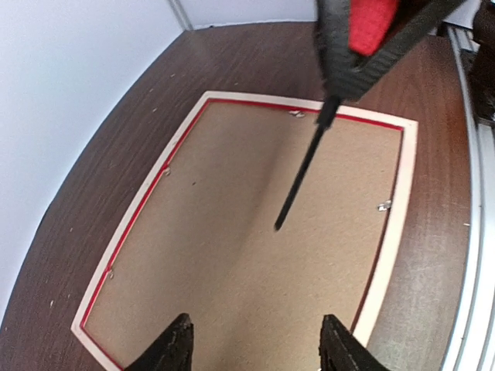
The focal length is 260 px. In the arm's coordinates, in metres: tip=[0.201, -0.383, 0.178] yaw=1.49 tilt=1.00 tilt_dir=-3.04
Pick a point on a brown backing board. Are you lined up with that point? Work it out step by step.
Brown backing board: at (202, 254)
Going straight down, the gripper lands at: (301, 332)
Gap right in the picture ≈ -0.107 m
Gap up in the picture ≈ 0.087 m
Picture right, in the arm's axes = (cos(yaw), sin(yaw)) = (cos(1.49), sin(1.49)) = (0.081, 0.997)
Picture up, in the arm's axes = (-sin(yaw), cos(yaw)) = (-0.997, 0.081)
Move = gap right * picture right + gap up * picture up = -0.107 * (0.081, 0.997) + 0.087 * (-0.997, 0.081) = (-0.095, -0.100) m
Target = tip + move = (0.201, -0.383) + (-0.095, -0.100) = (0.106, -0.483) m
Distance to move = sqrt((-0.095)^2 + (-0.100)^2) = 0.138 m
Lined up (within 0.02 m)? 0.138 >= 0.02, so no
